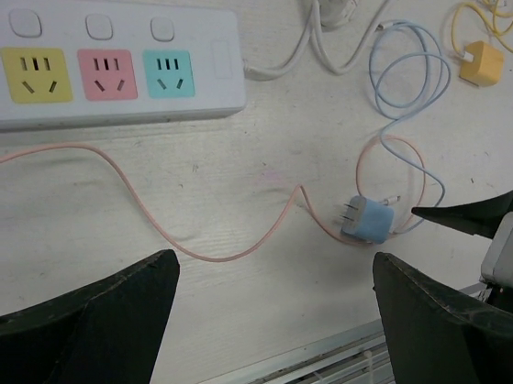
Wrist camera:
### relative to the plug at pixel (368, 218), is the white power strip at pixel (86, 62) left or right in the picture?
left

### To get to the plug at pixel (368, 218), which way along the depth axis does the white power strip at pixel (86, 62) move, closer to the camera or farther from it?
farther

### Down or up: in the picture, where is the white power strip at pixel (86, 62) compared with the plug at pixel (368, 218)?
up

